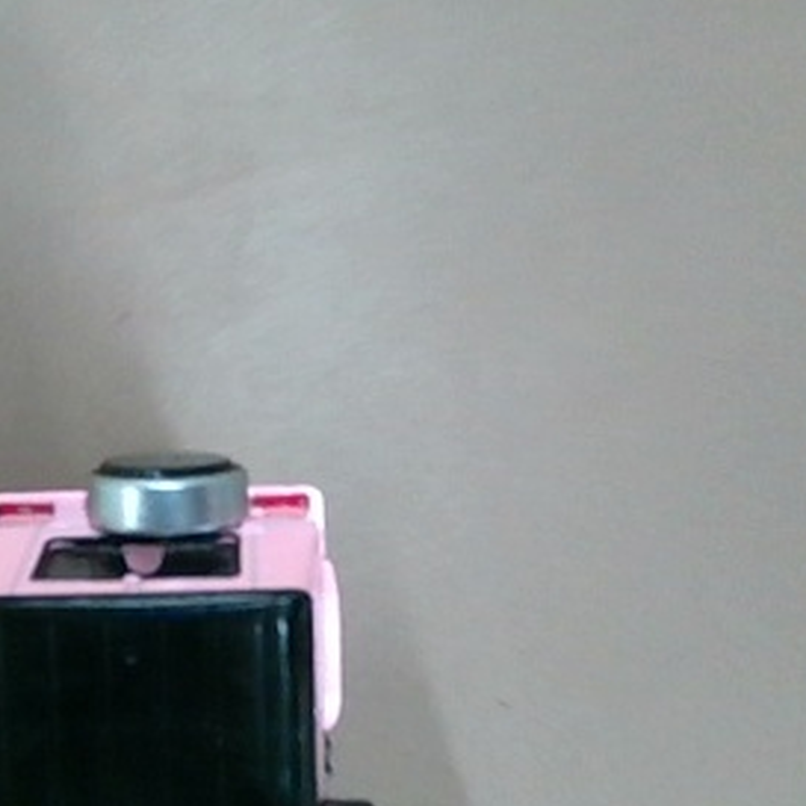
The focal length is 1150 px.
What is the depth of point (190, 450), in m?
0.281
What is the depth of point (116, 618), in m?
0.137
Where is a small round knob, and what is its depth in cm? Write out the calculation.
Pixel: (160, 491)
Opposite edges: (90, 494), (246, 494)
Apparent span = 246 − 90 = 156 px
Actual span ≈ 2.1 cm
Depth = focal length × actual span / apparent span = 1150 × 2.1 / 156 = 15.5 cm
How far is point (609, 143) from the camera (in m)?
0.282
